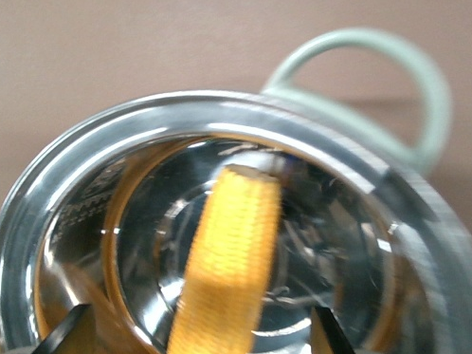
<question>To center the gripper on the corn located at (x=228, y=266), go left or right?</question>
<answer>Right.</answer>
